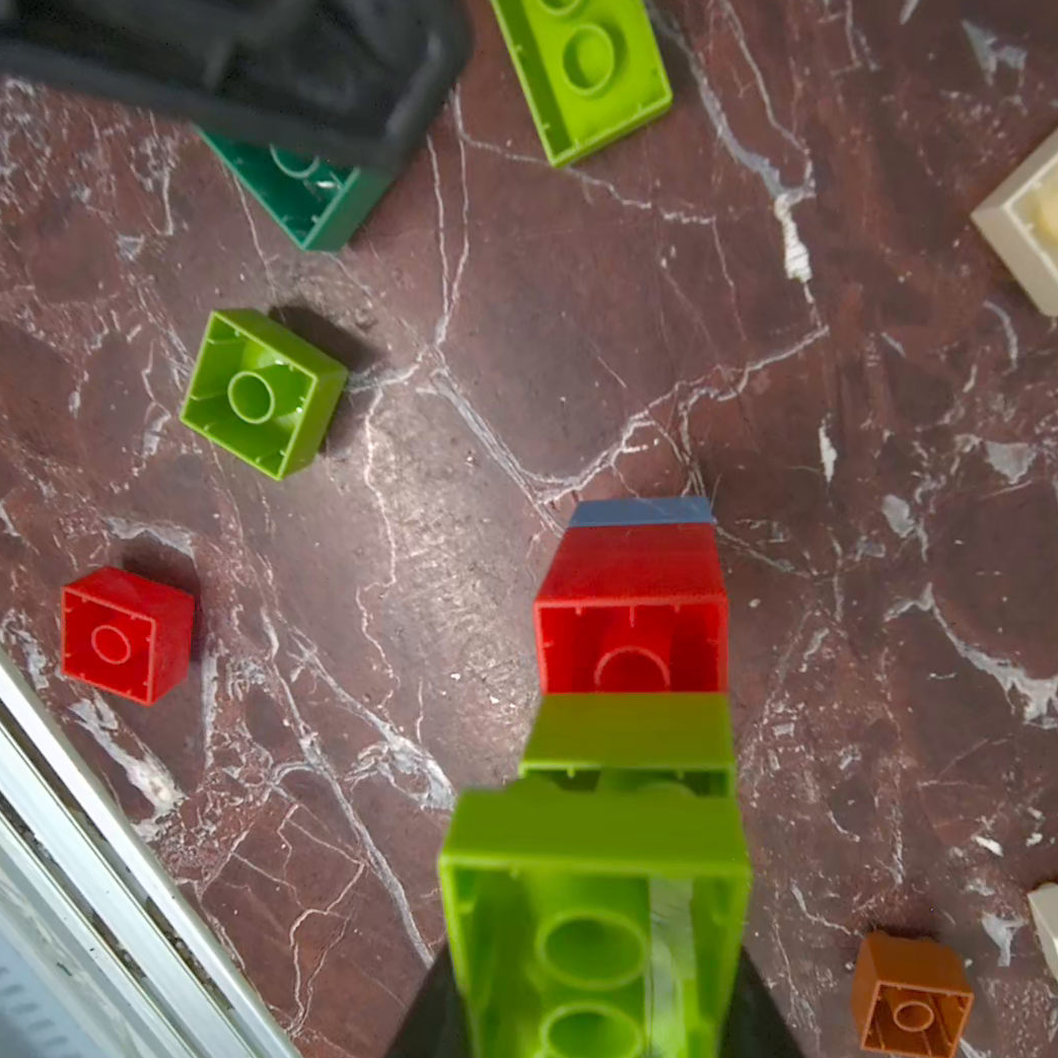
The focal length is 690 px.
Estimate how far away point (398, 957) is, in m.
0.288
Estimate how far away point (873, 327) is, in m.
0.184
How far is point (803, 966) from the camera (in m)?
0.265
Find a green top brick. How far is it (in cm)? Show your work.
Pixel: (580, 43)
Opposite edges: (519, 78), (651, 31)
Size in pixels = √((651 − 519)² + (78 − 31)²) = 140 px
Physical size ≈ 3.2 cm
Distance from the camera = focal length × physical size ÷ size in pixels = 690 × 3.2 ÷ 140 = 15.8 cm
